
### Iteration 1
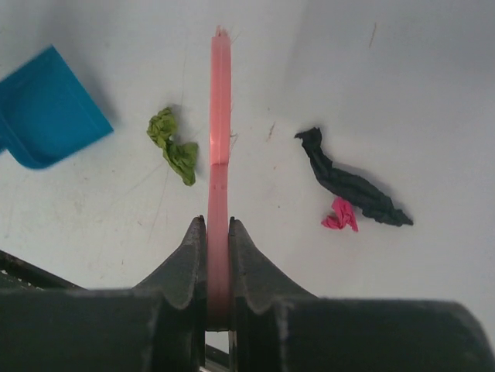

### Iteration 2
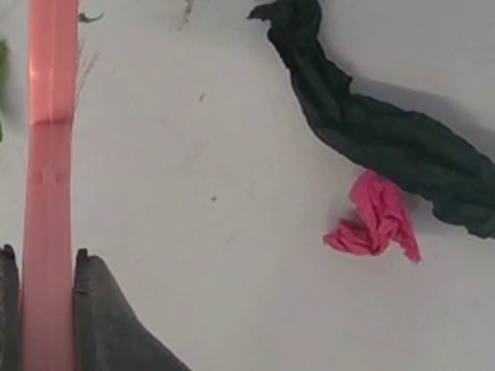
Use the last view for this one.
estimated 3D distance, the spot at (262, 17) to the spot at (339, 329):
134 mm
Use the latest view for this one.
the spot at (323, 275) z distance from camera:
352 mm
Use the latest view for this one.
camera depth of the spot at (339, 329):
353 mm
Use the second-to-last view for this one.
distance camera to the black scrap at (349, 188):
350 mm
